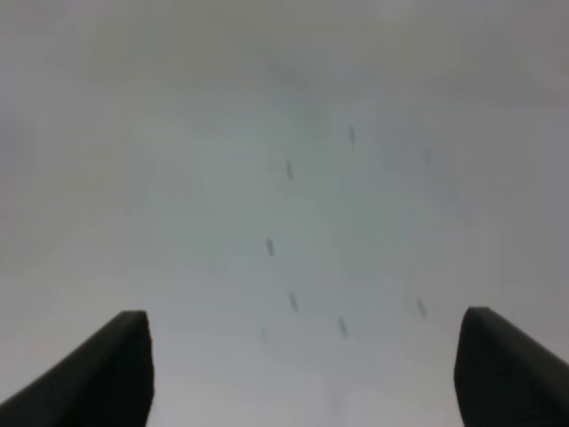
The point at 376,131 sits deeper in the scene than the point at 145,388, by 0.112 metres.
The depth at the point at 171,380 is 0.217 metres.
As far as I can tell, the point at 445,249 is 0.220 metres from the camera.
